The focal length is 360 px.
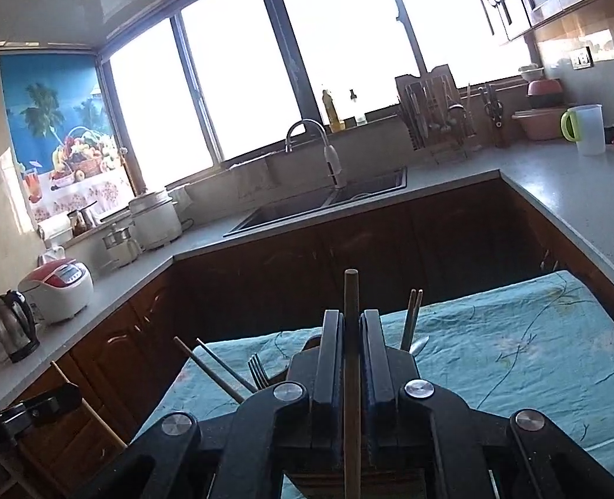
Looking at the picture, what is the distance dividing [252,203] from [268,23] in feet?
3.439

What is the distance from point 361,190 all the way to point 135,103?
1747mm

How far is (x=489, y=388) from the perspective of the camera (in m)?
0.392

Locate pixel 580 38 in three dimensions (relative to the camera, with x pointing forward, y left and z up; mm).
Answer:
(956, -1077, 842)

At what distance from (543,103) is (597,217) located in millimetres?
991

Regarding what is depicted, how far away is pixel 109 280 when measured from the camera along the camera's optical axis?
1.570m

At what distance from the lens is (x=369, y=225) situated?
51.15 inches

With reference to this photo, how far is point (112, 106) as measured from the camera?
85.08 inches

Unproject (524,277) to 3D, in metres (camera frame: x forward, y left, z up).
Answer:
(1.053, -0.722, -0.105)

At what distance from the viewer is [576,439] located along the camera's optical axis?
26.0cm

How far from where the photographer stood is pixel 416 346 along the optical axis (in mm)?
531

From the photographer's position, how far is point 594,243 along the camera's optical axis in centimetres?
47.5

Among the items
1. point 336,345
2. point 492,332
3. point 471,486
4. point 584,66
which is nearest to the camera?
point 471,486

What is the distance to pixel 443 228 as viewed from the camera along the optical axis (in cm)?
122.7

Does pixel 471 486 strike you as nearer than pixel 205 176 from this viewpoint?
Yes

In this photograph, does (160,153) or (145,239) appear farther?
(160,153)

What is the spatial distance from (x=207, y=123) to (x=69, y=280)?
4.300 ft
